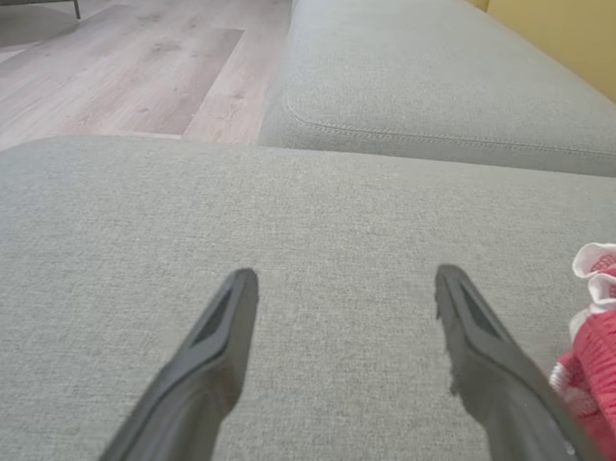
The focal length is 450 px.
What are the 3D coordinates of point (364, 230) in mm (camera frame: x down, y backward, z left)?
(0, -295, -37)

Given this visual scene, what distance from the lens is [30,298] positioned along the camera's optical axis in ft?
0.785

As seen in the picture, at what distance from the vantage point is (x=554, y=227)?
12.14 inches

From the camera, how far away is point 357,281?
253mm

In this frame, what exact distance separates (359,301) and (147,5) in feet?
9.096

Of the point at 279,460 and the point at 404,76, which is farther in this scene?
the point at 404,76

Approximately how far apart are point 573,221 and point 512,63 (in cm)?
52.3

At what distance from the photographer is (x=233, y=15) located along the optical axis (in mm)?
2504

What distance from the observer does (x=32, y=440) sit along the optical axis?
0.178m

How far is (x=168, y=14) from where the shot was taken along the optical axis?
7.879 feet

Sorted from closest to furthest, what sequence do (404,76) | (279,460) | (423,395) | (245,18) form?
(279,460), (423,395), (404,76), (245,18)

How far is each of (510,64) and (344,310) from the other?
0.674 metres

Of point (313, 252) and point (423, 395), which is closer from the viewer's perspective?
point (423, 395)

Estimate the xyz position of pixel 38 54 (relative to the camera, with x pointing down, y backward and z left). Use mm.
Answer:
(-640, -1706, 977)

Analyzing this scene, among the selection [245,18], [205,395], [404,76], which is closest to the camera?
[205,395]

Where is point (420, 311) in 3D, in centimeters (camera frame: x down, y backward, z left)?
(4.3, -23.5, -6.0)

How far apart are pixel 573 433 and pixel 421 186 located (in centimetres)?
30.8

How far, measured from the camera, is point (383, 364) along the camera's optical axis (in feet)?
0.680

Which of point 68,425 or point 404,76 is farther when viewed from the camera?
point 404,76

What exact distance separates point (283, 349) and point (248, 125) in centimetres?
118.9

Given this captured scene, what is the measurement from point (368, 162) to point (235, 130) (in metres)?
0.969

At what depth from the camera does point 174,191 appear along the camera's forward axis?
332mm

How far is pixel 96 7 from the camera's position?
7.819ft
